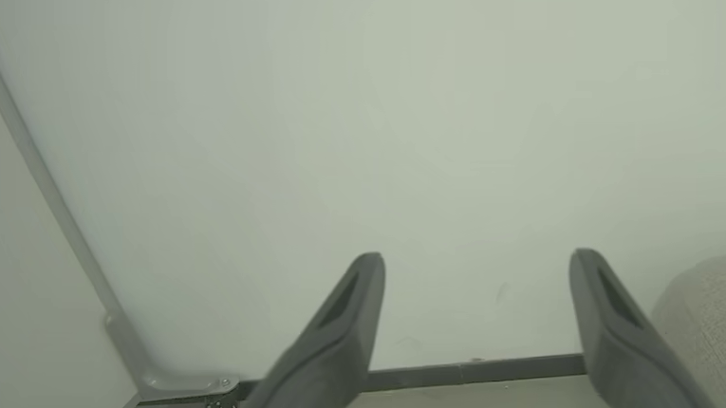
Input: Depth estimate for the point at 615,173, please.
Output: Roughly 652 mm
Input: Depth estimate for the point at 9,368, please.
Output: Roughly 810 mm
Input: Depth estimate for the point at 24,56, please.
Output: Roughly 898 mm
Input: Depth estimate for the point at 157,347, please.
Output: Roughly 1043 mm
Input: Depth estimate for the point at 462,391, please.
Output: Roughly 837 mm
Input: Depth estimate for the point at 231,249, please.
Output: Roughly 903 mm
